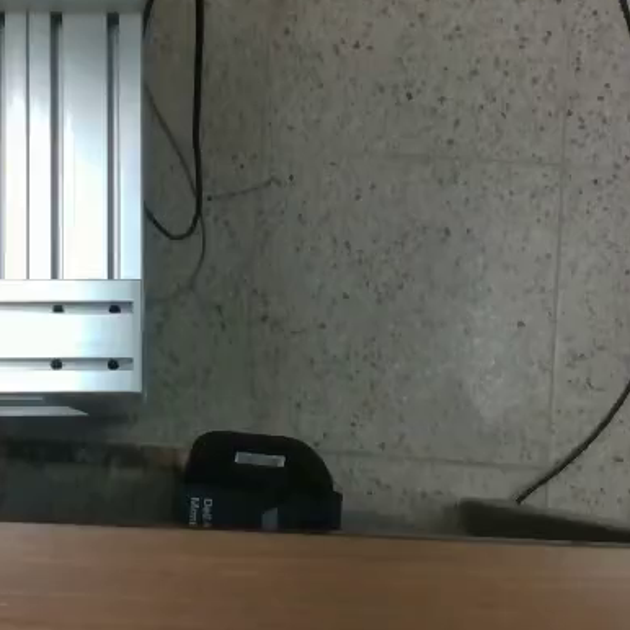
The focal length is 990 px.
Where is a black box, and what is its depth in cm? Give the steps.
Position in the image: (260, 485)
Edges: (183, 478), (334, 484)
Apparent size = sqrt((334 - 183)^2 + (484 - 478)^2) = 151 px
Real size ≈ 13.2 cm
Depth = focal length * real size / apparent size = 990 * 13.2 / 151 = 86.5 cm
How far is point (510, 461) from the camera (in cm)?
130.1
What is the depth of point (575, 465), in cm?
131.0
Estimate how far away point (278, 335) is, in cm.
129.7
